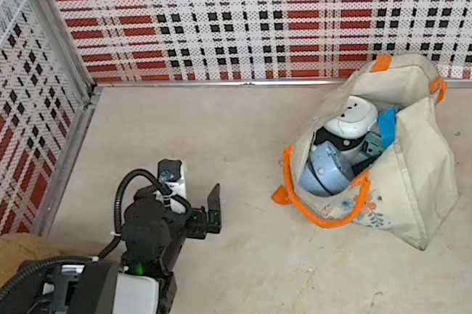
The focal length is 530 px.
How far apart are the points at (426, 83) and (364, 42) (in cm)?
27.2
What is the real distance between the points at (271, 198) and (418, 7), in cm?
51.2
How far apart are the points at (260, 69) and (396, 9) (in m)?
0.350
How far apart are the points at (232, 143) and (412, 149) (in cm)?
41.4
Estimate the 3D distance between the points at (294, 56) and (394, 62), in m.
0.327
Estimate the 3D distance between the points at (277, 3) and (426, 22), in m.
0.328
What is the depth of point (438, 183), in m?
0.970
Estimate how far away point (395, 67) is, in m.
0.995
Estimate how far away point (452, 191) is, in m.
1.012
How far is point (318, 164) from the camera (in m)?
0.913
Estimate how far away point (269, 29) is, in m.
1.178
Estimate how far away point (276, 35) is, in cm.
119.3
